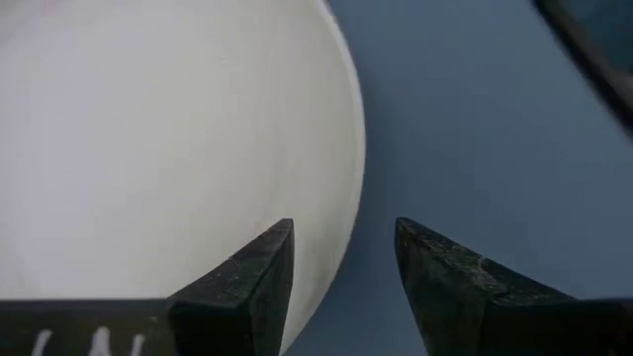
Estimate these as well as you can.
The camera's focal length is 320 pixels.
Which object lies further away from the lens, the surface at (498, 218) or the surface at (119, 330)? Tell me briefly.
I'd go with the surface at (498, 218).

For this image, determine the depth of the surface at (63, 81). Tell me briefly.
About 5.6 inches.

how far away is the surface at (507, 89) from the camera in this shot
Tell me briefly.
That's 5.1 inches.

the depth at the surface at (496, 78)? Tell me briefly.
Looks like 5.1 inches.

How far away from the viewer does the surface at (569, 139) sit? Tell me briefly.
The camera is 4.9 inches from the surface at (569, 139).

